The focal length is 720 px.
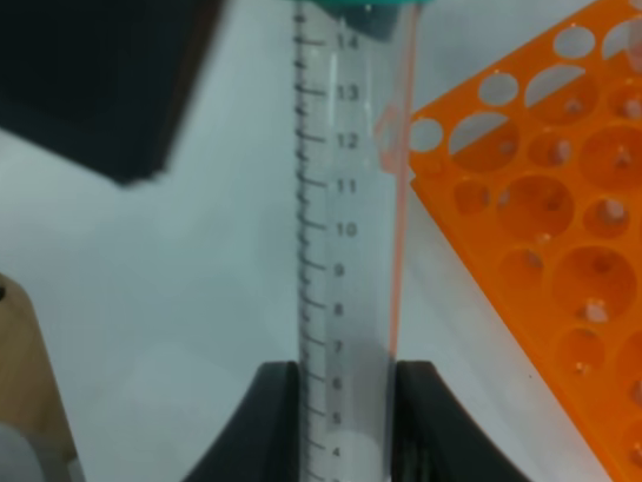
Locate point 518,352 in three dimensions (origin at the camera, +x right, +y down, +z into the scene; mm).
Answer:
(86, 48, 312)

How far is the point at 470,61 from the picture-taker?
0.37m

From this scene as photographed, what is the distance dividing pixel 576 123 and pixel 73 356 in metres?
0.28

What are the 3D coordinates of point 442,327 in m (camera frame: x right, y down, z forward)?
(0.055, 0.039, 0.326)

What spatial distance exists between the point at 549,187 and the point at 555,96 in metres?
0.05

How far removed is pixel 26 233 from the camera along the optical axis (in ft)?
1.40

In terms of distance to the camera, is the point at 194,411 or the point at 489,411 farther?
the point at 194,411

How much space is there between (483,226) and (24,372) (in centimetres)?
65.0

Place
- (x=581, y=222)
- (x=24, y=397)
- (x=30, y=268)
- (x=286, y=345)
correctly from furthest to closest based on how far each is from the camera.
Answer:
(x=24, y=397), (x=30, y=268), (x=286, y=345), (x=581, y=222)

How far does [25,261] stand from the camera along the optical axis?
0.42 m

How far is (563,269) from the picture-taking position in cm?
30.0

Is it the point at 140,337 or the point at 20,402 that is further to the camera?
the point at 20,402

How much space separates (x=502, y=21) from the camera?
0.37 m

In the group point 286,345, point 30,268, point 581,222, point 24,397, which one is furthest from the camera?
point 24,397

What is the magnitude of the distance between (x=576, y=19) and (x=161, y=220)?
9.24 inches

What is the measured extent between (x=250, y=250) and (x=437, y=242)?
0.10 m

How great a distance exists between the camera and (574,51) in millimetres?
337

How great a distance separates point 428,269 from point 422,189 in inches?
1.50

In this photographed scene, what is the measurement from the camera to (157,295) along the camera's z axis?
38.3 centimetres

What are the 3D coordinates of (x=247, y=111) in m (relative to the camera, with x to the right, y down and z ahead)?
(-0.041, -0.073, 0.404)

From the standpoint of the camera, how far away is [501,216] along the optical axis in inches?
12.48

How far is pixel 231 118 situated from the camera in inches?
15.99
